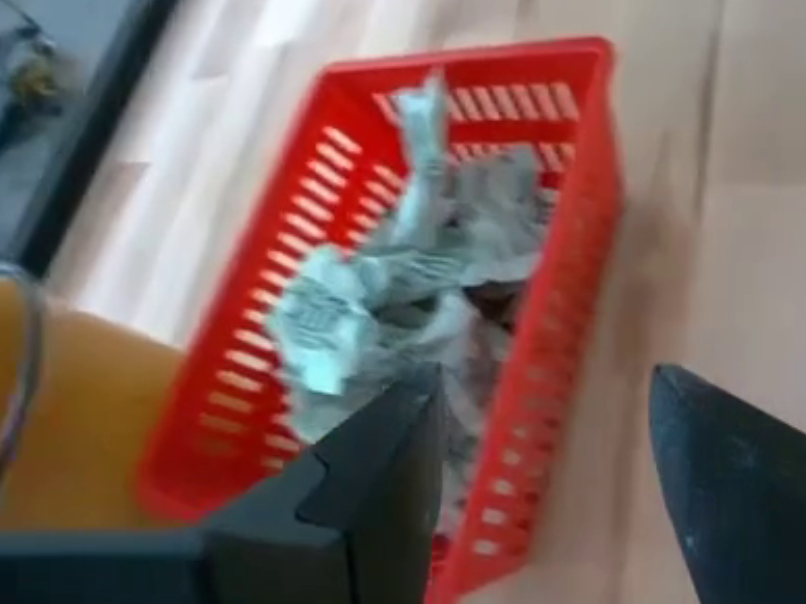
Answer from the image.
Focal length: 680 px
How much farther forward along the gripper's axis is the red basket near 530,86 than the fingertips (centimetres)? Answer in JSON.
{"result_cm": 11.1}

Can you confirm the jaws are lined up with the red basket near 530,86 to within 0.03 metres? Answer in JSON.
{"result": false}

